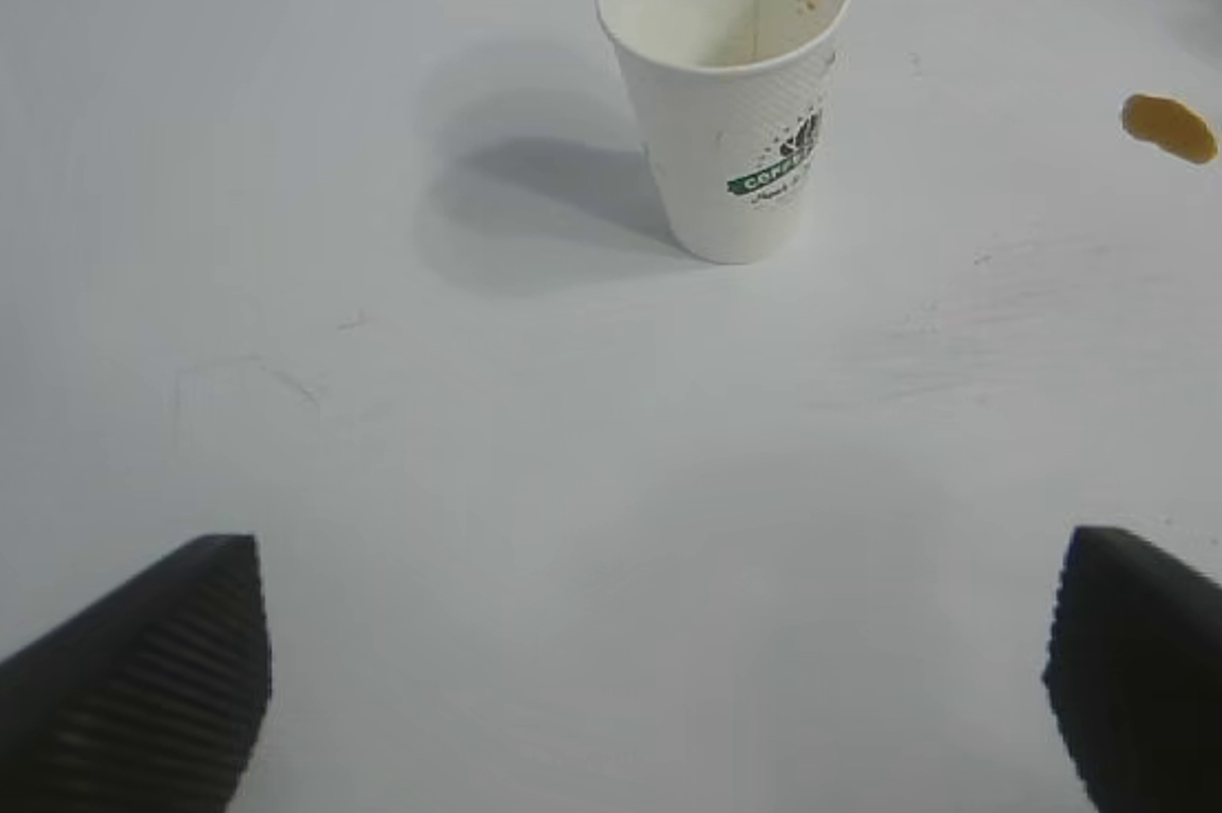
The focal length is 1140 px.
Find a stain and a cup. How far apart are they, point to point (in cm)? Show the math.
Stain: at (1159, 122), depth ≈ 50.7 cm
Cup: at (723, 7), depth ≈ 46.7 cm
Offset in the image plane ≈ 19.8 cm
Depth offset = 50.7 - 46.7 = 4.0 cm
Total distance = sqrt(offset in the image plane^2 + depth offset^2) = sqrt(19.8^2 + 4.0^2) = 20.2 cm
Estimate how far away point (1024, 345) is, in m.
0.441
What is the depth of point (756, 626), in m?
0.384
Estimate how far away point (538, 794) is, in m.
0.357
